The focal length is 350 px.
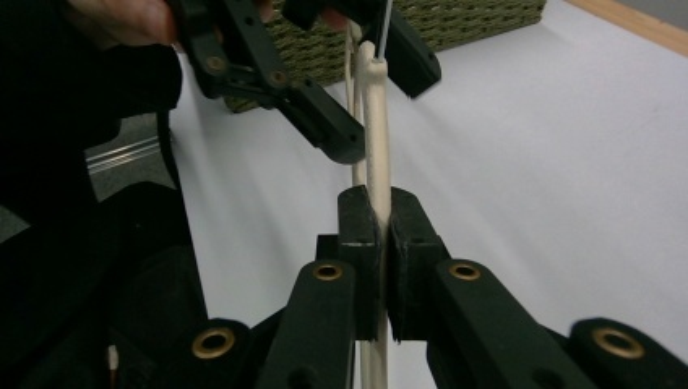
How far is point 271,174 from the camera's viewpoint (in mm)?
289

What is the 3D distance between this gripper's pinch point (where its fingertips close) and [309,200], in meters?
0.16

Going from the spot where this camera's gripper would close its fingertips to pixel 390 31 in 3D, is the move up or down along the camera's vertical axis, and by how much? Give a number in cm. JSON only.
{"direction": "up", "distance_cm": 8.1}

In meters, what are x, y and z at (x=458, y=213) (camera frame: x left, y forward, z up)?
(-0.083, 0.253, -0.014)

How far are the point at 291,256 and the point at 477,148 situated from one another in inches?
6.94

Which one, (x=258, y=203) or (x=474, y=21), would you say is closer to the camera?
(x=258, y=203)

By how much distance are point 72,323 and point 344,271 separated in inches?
12.55

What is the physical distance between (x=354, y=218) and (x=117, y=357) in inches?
12.45

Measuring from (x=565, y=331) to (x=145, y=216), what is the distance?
398 millimetres

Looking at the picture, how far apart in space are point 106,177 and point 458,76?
1.39 m

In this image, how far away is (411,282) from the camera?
0.253ft

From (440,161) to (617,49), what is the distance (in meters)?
0.26

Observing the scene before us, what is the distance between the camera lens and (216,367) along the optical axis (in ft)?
0.17

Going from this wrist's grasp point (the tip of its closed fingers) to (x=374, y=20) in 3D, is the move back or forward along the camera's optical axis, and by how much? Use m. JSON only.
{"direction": "forward", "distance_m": 0.053}

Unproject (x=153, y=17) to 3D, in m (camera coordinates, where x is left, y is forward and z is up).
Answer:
(0.073, 0.134, 0.068)

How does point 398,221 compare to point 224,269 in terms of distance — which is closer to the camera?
point 398,221

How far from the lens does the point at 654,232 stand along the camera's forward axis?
233 millimetres

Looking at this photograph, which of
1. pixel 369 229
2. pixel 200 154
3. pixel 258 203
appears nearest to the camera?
pixel 369 229

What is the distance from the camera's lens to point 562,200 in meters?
0.25

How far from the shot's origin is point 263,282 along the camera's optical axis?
22.8 centimetres

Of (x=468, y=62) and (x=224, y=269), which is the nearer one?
(x=224, y=269)

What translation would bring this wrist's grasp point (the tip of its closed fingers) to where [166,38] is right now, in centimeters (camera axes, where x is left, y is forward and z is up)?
(7.8, 2.4, 6.7)

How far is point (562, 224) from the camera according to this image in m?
0.24

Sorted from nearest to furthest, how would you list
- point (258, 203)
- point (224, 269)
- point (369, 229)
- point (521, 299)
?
point (369, 229) < point (521, 299) < point (224, 269) < point (258, 203)

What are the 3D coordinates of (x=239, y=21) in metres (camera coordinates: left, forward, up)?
(0.037, 0.125, 0.062)

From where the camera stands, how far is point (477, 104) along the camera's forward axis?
328mm

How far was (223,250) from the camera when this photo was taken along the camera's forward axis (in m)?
0.25
